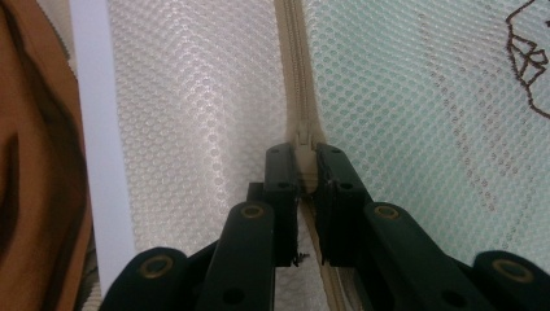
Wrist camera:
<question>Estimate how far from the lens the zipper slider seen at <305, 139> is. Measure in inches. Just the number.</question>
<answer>4.0</answer>
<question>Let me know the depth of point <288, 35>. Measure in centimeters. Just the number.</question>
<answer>11.5</answer>
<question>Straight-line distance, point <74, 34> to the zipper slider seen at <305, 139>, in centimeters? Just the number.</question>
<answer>11.9</answer>
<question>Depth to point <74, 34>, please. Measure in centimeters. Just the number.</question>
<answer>13.0</answer>
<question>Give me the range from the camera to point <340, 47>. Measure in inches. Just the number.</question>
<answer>5.2</answer>
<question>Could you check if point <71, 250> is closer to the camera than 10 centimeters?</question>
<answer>No.</answer>
